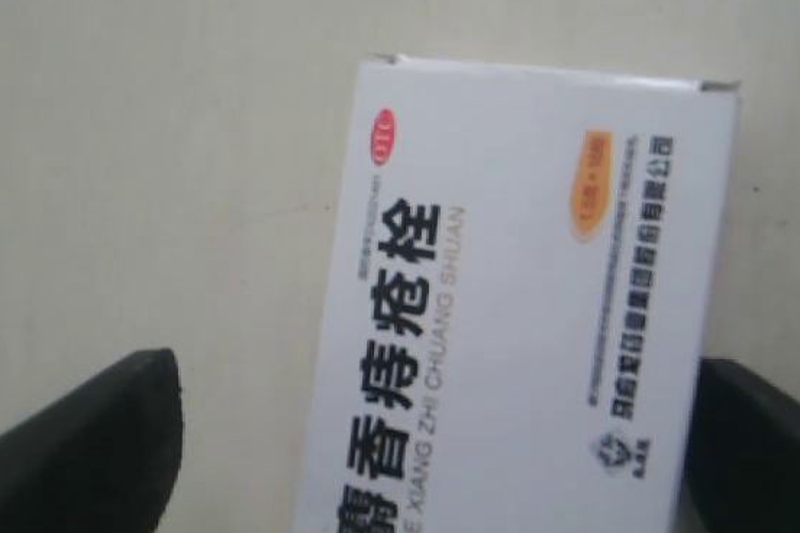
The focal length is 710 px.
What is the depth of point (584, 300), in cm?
10.5
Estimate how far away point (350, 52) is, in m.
0.154
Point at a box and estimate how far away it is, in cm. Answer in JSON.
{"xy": [529, 212], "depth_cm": 10.8}
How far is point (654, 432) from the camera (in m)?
0.101
